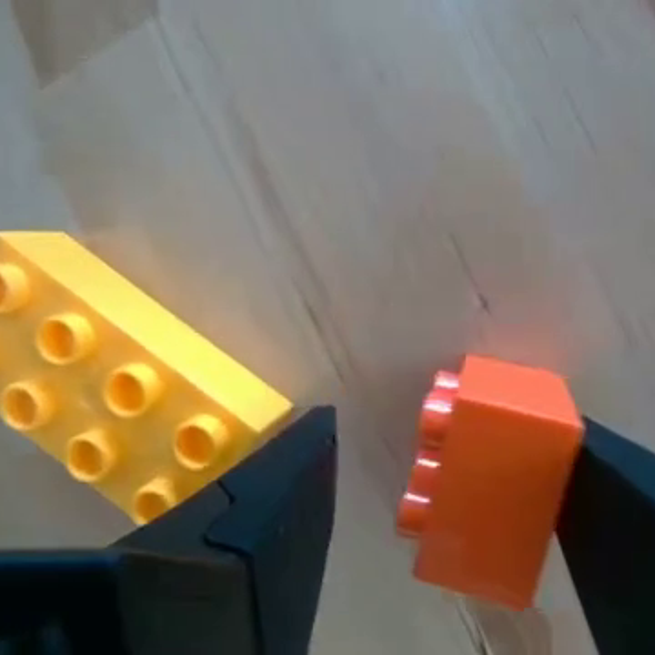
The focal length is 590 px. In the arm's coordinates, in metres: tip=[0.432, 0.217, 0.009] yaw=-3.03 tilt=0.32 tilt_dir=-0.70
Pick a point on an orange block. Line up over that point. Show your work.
Orange block: at (497, 475)
Spot straight below the gripper: (446, 430)
Error right in the image ≈ 0.010 m
Error up in the image ≈ -0.003 m
Image right, in the arm's axes = (cos(yaw), sin(yaw)) = (cos(-3.03), sin(-3.03)) = (-0.994, -0.111)
Image up, in the arm's axes = (-sin(yaw), cos(yaw)) = (0.111, -0.994)
Move = error right · image right + error up · image up = 0.010 · (-0.994, -0.111) + (-0.003) · (0.111, -0.994) = (-0.010, 0.002) m
Target = tip + move = (0.432, 0.217) + (-0.010, 0.002) = (0.422, 0.219) m
Length of the move = √((-0.010)² + 0.002²) = 0.010 m
Lined up already (within 0.02 m)? 0.010 < 0.02, so yes
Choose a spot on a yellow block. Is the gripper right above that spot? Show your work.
Yellow block: at (108, 401)
Spot straight below the gripper: (446, 430)
Error right in the image ≈ -0.060 m
Error up in the image ≈ 0.005 m
Image right, in the arm's axes = (cos(yaw), sin(yaw)) = (cos(-3.03), sin(-3.03)) = (-0.994, -0.111)
Image up, in the arm's axes = (-sin(yaw), cos(yaw)) = (0.111, -0.994)
Move = error right · image right + error up · image up = -0.060 · (-0.994, -0.111) + 0.005 · (0.111, -0.994) = (0.060, 0.002) m
Target = tip + move = (0.432, 0.217) + (0.060, 0.002) = (0.492, 0.219) m
Length of the move = √(0.060² + 0.002²) = 0.060 m
Lined up (within 0.02 m)? 0.060 ≥ 0.02, so no
